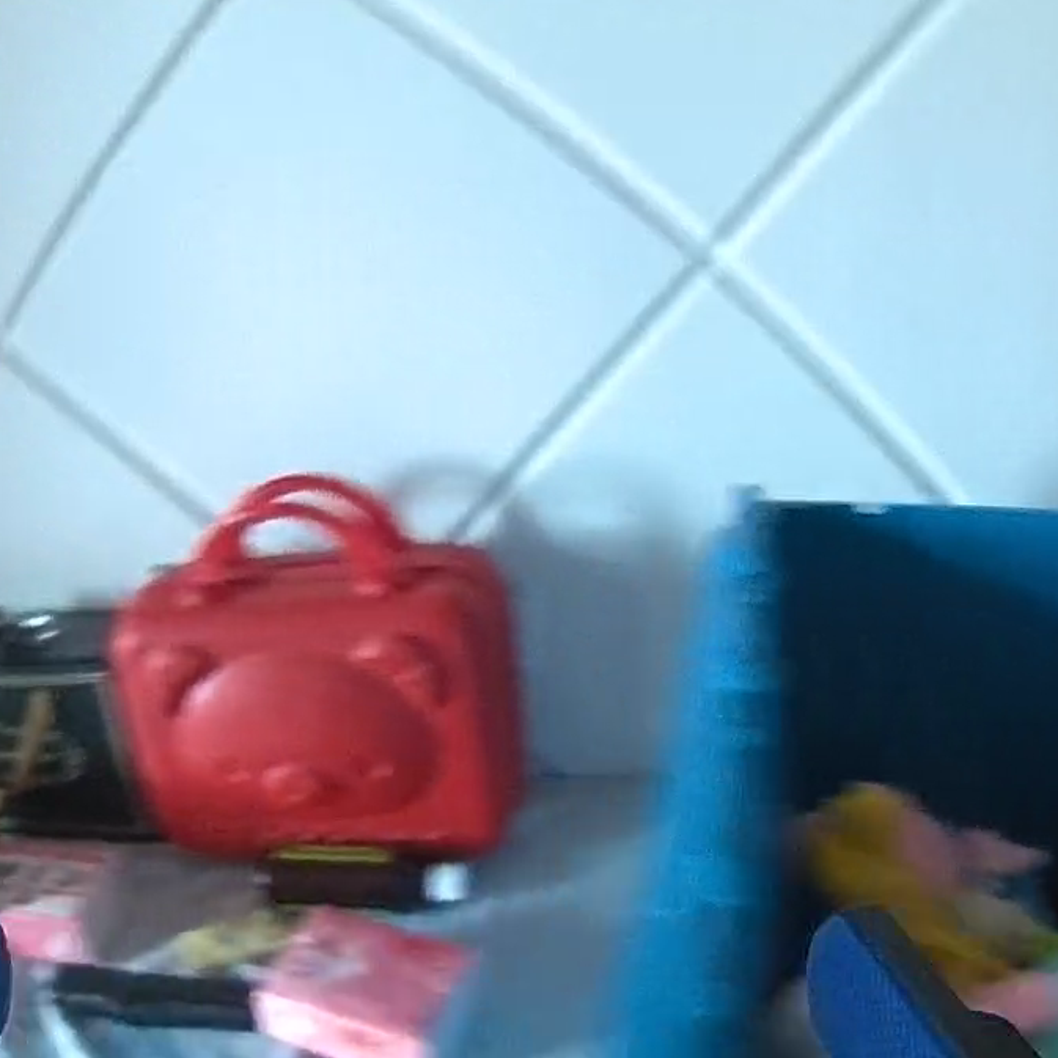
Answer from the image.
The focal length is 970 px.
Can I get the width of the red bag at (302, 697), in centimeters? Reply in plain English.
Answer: The red bag at (302, 697) has a width of 29.5 centimeters.
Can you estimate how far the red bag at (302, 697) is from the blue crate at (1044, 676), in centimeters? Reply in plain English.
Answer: Between the blue crate at (1044, 676) and the red bag at (302, 697), the distance is 49.6 centimeters.
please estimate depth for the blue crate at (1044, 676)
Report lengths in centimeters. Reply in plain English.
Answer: The blue crate at (1044, 676) appears at a camera distance of 51.6 centimeters.
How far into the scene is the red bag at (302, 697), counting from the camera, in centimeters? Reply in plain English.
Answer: The red bag at (302, 697) lies at roughly 66.4 centimeters from the camera.
